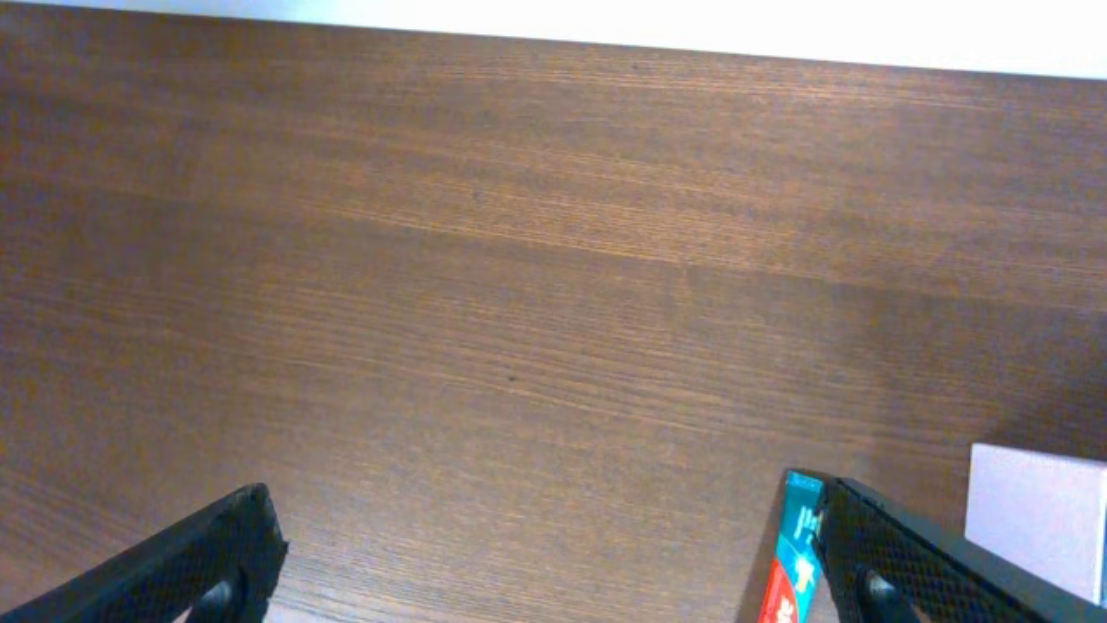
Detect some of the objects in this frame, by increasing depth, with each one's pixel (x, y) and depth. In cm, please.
- white box: [1043, 514]; 26.2 cm
- teal and red marker: [796, 570]; 32.2 cm

